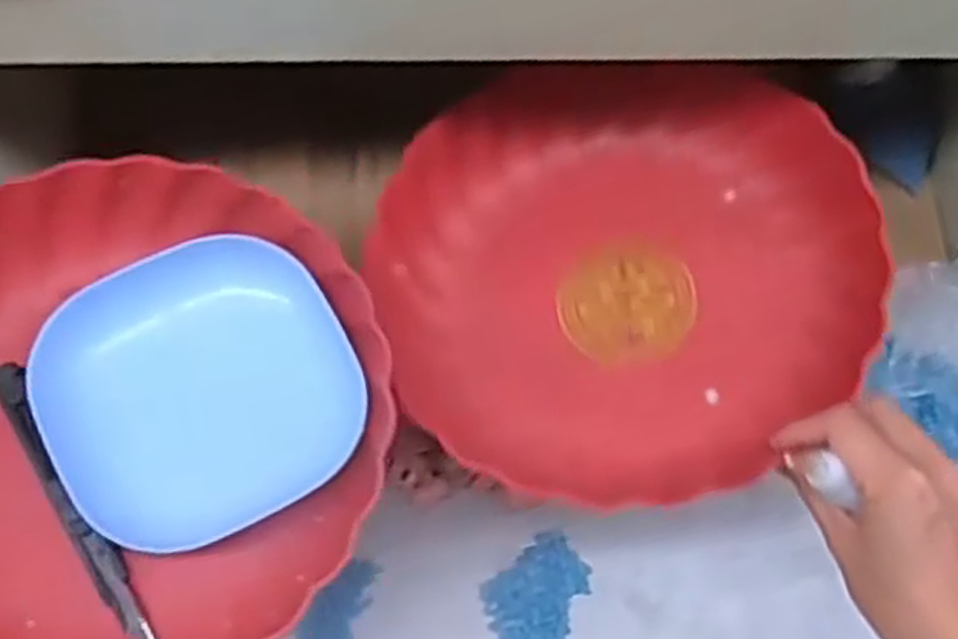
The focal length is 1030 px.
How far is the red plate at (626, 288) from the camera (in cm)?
51.7
